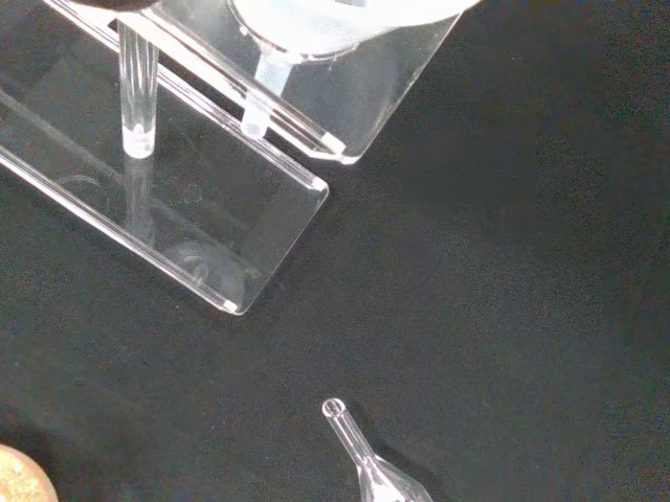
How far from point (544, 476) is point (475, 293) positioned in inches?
4.41

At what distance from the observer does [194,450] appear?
1.058 ft

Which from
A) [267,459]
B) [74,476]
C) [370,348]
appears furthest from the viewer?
[370,348]

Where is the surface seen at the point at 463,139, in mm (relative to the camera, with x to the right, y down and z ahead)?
(82, -74, 421)

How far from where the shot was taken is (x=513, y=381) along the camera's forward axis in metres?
0.38

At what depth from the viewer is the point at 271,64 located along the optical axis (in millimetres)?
184

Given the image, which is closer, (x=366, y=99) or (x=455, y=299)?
(x=366, y=99)

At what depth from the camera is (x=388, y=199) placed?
1.290 feet

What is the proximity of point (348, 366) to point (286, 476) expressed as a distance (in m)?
0.07

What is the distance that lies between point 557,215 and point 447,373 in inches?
5.35

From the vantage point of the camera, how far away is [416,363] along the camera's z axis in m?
0.37

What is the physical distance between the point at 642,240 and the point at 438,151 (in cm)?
15.6

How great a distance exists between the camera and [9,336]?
31.3 centimetres

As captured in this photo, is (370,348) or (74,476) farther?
(370,348)

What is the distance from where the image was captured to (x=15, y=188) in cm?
33.2

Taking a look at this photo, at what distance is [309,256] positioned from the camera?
0.37 meters

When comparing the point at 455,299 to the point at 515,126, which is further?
the point at 515,126

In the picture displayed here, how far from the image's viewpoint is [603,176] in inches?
17.55

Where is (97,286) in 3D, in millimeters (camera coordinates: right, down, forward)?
(-123, 18, 331)

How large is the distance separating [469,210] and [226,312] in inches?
6.59

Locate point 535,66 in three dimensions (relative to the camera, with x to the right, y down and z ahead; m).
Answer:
(0.139, -0.132, 0.455)

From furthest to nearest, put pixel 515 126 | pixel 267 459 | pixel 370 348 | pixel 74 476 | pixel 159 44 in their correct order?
pixel 515 126 > pixel 370 348 > pixel 267 459 > pixel 74 476 > pixel 159 44

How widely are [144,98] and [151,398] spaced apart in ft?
0.48
